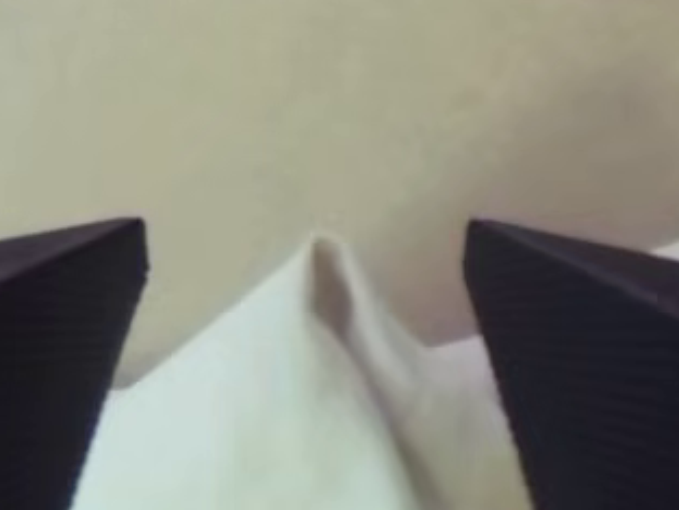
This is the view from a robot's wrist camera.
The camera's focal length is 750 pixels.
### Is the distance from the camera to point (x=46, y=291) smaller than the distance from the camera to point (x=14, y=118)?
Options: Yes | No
Yes

